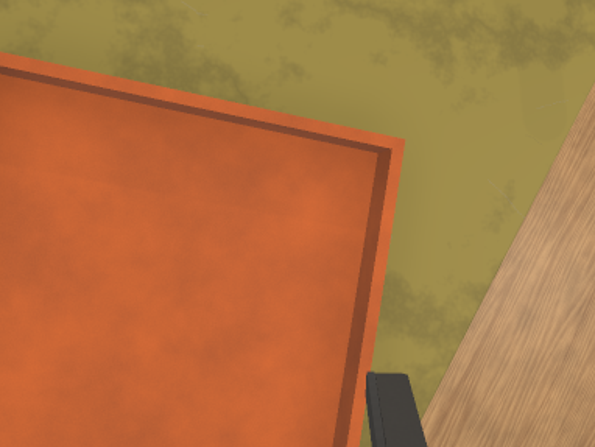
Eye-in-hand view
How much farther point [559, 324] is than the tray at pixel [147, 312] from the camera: 90.4 centimeters.
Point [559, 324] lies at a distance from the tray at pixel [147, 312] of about 107.2 centimeters.
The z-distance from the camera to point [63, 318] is 43.8 centimeters.
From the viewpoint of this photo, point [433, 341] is 49.7 centimeters away.
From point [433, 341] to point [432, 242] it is 6.5 centimeters.
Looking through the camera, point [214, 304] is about 45.9 centimeters away.
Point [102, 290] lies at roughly 44.3 centimeters from the camera.
